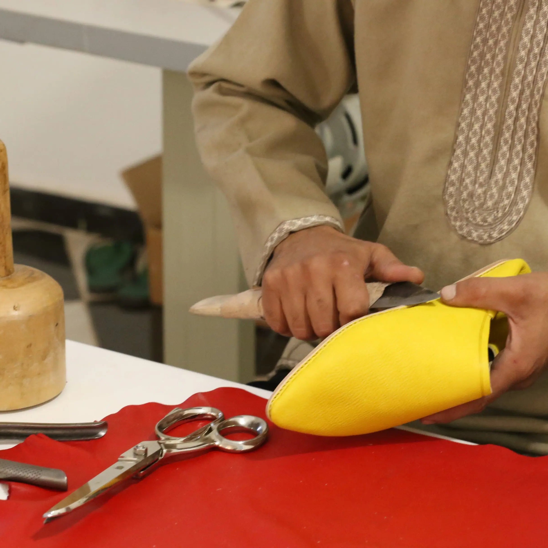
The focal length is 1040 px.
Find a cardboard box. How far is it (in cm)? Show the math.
Pixel: (150, 217)
Endpoints: (144, 161), (159, 303)
Span in the image = sqrt((159 - 144)^2 + (303 - 161)^2) = 143 px
True span: about 30.9 cm
Distance = focal length * true span / span in the image = 1040 * 30.9 / 143 = 224.7 cm
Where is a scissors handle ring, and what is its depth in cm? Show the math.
Pixel: (188, 418)
Endpoints: (154, 428), (223, 415)
Span in the image = sqrt((223 - 154)^2 + (428 - 415)^2) = 70 px
True span: about 5.6 cm
Distance = focal length * true span / span in the image = 1040 * 5.6 / 70 = 83.2 cm
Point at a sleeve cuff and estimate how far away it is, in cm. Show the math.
Pixel: (286, 232)
Endpoints: (253, 278), (327, 215)
Span in the image = sqrt((327 - 253)^2 + (278 - 215)^2) = 97 px
True span: about 9.0 cm
Distance = focal length * true span / span in the image = 1040 * 9.0 / 97 = 96.5 cm
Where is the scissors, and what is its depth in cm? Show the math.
Pixel: (167, 451)
Endpoints: (42, 515), (258, 417)
Span in the image = sqrt((258 - 42)^2 + (515 - 417)^2) = 237 px
True span: about 17.9 cm
Distance = focal length * true span / span in the image = 1040 * 17.9 / 237 = 78.5 cm
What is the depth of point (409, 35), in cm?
95.3
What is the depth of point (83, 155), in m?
2.76
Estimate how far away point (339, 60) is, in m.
1.05
